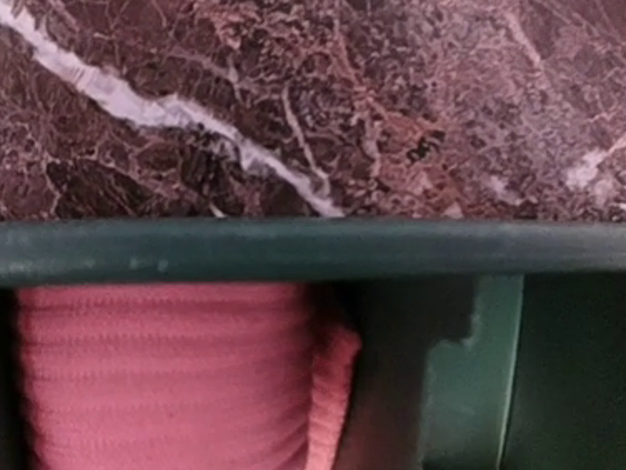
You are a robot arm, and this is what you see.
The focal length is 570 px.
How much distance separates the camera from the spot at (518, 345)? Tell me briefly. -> Somewhere near 149 millimetres.
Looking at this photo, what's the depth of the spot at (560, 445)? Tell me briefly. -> Its depth is about 128 millimetres.
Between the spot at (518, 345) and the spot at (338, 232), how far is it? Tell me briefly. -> Just about 118 millimetres.
